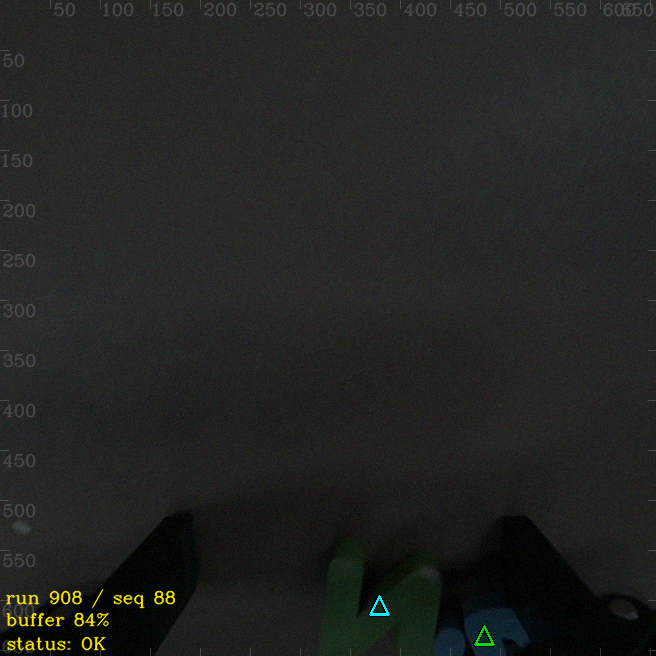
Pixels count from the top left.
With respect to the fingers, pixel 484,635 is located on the right.
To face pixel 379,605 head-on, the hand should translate 0.9 centimetres to the right and 0.9 centimetres down.
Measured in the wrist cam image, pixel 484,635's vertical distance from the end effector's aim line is 1.7 centimetres down.
